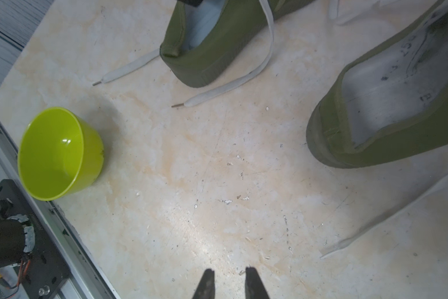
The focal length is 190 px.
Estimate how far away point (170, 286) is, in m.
0.243
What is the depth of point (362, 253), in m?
0.194
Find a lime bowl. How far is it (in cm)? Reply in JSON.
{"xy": [61, 157], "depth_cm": 29.0}
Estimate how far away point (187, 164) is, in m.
0.252
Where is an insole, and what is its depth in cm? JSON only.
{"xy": [202, 23], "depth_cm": 20.3}
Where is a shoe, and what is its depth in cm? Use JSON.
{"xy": [423, 93], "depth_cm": 18.1}
